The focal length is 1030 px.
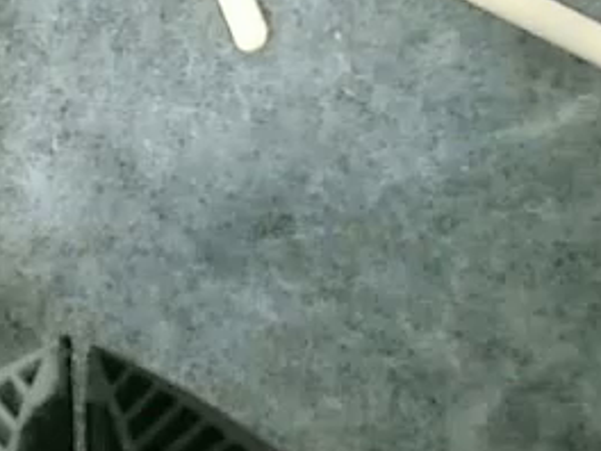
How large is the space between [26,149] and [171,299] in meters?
0.032

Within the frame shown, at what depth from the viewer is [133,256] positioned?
150 mm

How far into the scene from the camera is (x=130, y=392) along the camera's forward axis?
0.119 metres

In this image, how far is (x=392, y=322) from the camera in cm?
14.9

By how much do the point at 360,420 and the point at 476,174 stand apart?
3.9 cm

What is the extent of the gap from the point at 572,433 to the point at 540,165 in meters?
0.037

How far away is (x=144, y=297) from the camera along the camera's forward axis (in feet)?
0.492

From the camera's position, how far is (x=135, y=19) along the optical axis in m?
0.152

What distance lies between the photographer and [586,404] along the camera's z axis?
5.85 inches

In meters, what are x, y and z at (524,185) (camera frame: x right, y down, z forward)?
(0.031, -0.006, 0.150)

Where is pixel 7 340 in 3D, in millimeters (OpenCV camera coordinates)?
(-44, 17, 150)

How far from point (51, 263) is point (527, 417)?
7.1cm

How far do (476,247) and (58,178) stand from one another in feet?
0.203

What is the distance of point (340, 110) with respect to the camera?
0.151 m

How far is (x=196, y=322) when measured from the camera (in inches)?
5.89

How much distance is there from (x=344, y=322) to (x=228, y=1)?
0.050 metres

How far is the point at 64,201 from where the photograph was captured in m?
0.151

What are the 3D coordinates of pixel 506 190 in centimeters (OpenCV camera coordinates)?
(2.9, -0.5, 15.0)
